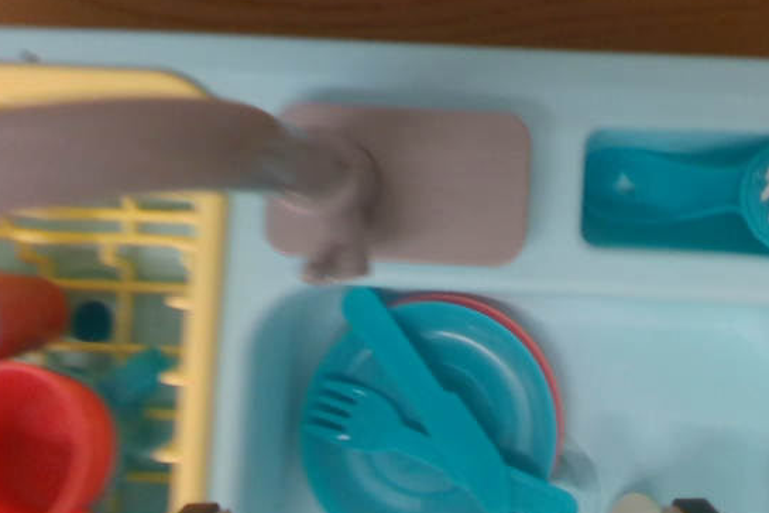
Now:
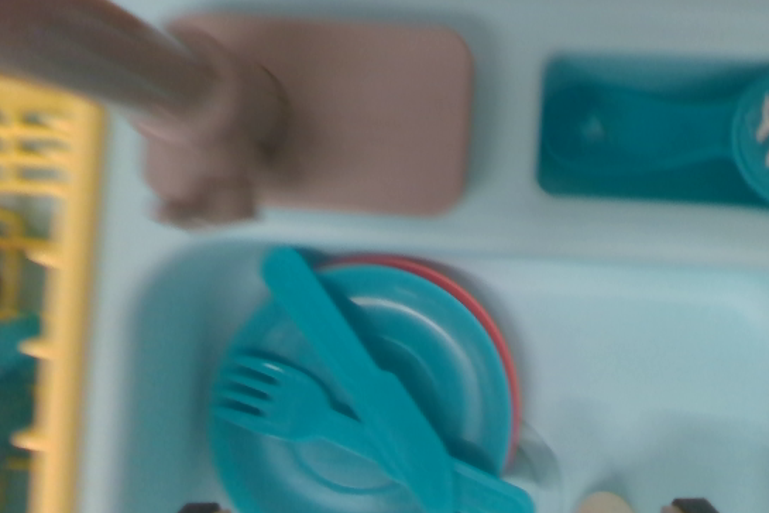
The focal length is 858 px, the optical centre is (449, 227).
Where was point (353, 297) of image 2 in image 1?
[421, 330]
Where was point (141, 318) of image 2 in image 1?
[255, 351]
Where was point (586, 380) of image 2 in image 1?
[618, 398]
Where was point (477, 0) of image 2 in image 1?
[531, 89]
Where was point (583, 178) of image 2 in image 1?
[616, 228]
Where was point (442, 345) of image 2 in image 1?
[496, 369]
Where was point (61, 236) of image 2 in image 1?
[193, 283]
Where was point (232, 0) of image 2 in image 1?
[331, 91]
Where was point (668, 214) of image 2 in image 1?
[690, 260]
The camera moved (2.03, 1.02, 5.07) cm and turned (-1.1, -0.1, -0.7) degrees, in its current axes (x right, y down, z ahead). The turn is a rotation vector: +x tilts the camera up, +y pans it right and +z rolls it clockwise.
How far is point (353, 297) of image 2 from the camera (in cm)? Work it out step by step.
Same point in image 1: (421, 330)
Lens distortion: small
With the camera's turn undone = (421, 330) rotated by (1.1, 0.1, 0.7) degrees = (421, 313)
Shift in x = 421 − 353 = 68 px
Pixels from centre = 421 − 449 = -28 px
Depth = (focal length × move right − pixels from centre × move ahead) / shift = (858 × 2.03 − (-28) × 5.07) / 68 = (1741.74 − (-141.96)) / 68 = 1883.7 / 68 = 27.7 cm
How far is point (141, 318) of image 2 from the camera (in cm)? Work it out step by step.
Same point in image 1: (255, 351)
Lens distortion: small
With the camera's turn undone = (255, 351) rotated by (1.1, 0.1, 0.7) degrees = (256, 332)
Shift in x = 256 − 141 = 115 px
Pixels from centre = 256 − 449 = -193 px
Depth = (focal length × move right − pixels from centre × move ahead) / shift = (858 × 2.03 − (-193) × 5.07) / 115 = (1741.74 − (-978.51)) / 115 = 2720.25 / 115 = 23.7 cm
